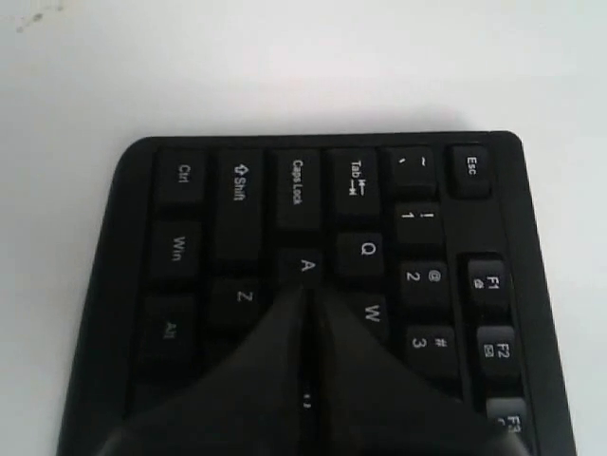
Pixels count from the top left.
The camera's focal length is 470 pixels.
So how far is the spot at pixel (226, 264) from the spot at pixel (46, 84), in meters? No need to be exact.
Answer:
approx 0.11 m
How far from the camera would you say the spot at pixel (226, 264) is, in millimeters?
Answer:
It's 145 mm away.
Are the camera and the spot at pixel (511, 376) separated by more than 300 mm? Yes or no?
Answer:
No
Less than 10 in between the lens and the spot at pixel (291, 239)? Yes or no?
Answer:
Yes
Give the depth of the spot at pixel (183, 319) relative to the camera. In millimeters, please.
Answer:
Approximately 140 mm.
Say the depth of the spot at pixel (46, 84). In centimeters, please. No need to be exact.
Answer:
Approximately 18 cm.
